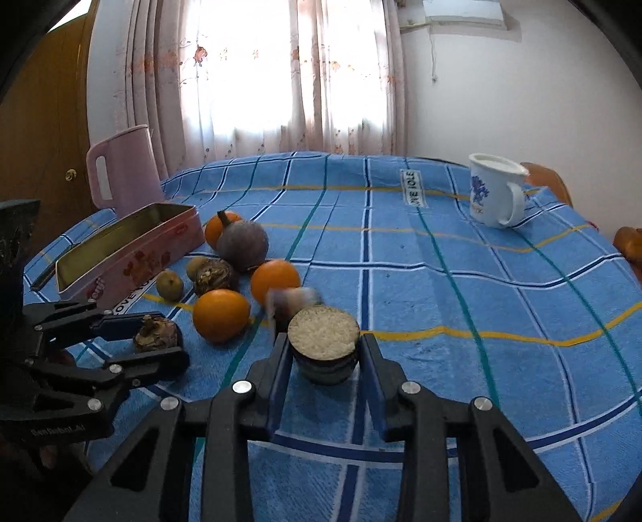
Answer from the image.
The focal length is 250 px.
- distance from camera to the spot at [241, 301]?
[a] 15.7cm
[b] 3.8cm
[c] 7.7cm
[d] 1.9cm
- a
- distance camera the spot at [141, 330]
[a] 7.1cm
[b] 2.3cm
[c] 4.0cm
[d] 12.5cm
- d
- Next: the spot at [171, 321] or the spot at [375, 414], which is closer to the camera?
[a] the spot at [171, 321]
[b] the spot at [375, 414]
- b
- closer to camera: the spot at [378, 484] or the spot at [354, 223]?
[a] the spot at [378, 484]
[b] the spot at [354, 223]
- a
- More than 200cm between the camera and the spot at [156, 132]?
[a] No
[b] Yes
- a
